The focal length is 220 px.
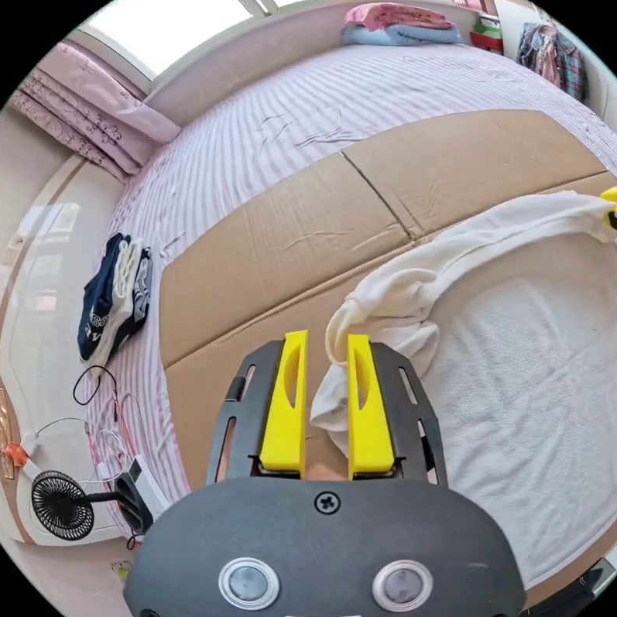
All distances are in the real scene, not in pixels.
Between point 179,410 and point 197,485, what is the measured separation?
145 millimetres

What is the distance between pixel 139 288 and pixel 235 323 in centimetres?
39.5

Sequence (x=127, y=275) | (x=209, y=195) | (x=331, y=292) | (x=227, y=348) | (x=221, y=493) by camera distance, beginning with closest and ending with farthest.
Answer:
(x=221, y=493) → (x=331, y=292) → (x=227, y=348) → (x=127, y=275) → (x=209, y=195)

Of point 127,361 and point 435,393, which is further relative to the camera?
point 127,361

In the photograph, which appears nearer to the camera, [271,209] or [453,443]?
[453,443]

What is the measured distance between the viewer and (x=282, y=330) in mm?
298

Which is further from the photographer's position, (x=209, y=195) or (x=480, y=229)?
(x=209, y=195)

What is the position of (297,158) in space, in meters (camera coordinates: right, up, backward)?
(-0.029, 0.355, -0.453)

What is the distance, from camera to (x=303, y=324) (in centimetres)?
28.8

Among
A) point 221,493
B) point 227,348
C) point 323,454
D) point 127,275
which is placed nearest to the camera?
point 221,493

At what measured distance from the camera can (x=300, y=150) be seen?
18.17 inches

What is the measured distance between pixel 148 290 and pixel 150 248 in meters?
0.173

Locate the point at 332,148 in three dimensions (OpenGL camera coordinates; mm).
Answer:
(49, 365, -423)

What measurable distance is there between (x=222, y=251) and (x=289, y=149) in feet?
1.078

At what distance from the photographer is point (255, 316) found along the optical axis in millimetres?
325

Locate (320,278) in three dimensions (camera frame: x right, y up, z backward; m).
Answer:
(0.016, 0.042, -0.299)

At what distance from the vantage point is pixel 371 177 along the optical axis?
320 millimetres

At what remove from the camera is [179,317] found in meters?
0.404

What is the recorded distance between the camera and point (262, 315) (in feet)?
1.048

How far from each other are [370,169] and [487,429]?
41.0 cm

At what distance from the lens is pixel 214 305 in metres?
0.369

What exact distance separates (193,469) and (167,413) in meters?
0.128

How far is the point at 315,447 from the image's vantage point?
9.06 inches
